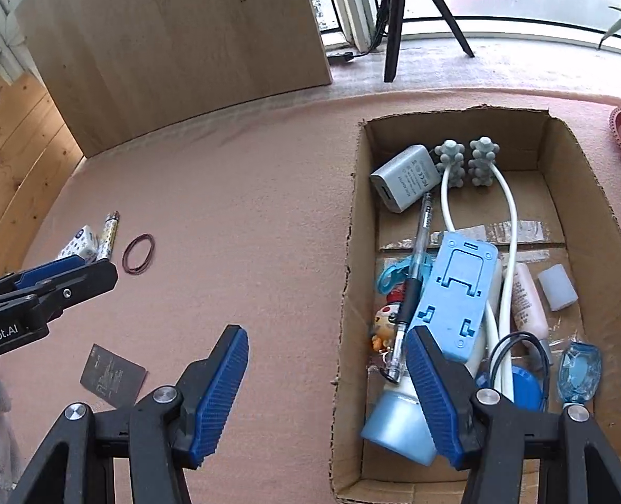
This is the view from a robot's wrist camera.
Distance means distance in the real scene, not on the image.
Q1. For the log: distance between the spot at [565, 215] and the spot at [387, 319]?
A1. 16.7 cm

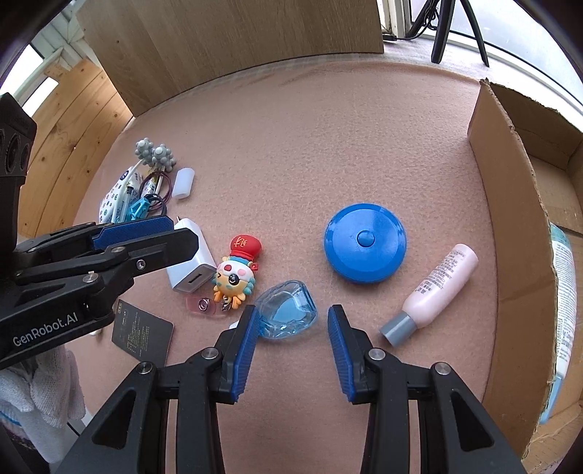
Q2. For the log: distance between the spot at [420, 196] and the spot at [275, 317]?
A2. 12.6 cm

